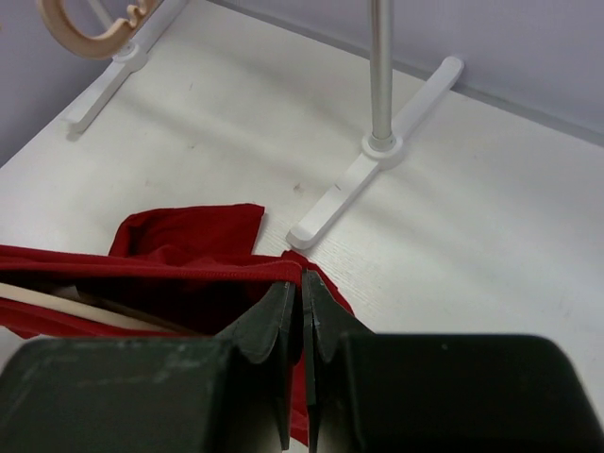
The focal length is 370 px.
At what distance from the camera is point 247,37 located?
2.235 feet

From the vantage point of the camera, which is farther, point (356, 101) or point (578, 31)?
point (356, 101)

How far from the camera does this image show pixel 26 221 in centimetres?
58.0

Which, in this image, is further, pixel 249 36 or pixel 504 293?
pixel 249 36

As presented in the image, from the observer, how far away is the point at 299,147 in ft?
1.821

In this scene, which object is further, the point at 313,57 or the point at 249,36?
the point at 249,36

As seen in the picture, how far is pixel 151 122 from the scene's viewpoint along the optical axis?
0.627m

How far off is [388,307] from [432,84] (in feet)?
1.092

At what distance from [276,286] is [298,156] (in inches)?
17.47

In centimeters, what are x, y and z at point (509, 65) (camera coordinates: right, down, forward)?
(28.9, -21.9, 50.5)

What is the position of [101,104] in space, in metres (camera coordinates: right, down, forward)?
(-0.351, -0.215, 0.656)

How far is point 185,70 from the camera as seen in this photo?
67.0 centimetres

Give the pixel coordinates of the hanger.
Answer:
(57, 300)

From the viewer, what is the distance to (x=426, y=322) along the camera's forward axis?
0.421 m

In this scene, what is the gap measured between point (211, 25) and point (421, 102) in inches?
17.37

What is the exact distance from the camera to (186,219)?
50.6 cm

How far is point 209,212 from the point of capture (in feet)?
1.671

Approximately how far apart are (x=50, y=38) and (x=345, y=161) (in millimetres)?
558
